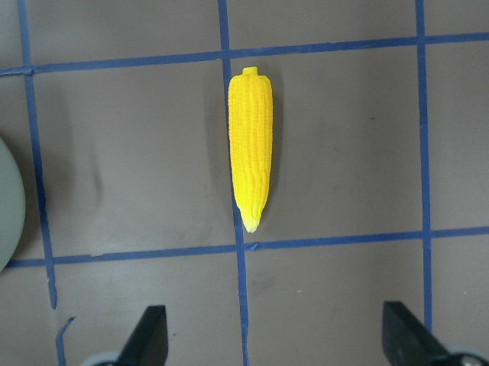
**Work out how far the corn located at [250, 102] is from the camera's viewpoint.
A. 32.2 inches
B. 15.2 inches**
B

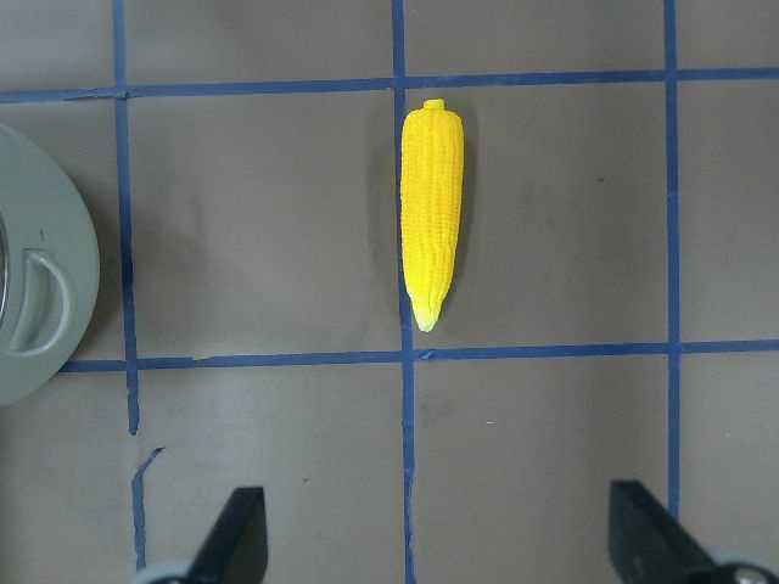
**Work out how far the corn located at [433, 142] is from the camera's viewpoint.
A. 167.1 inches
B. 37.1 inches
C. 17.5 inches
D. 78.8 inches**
C

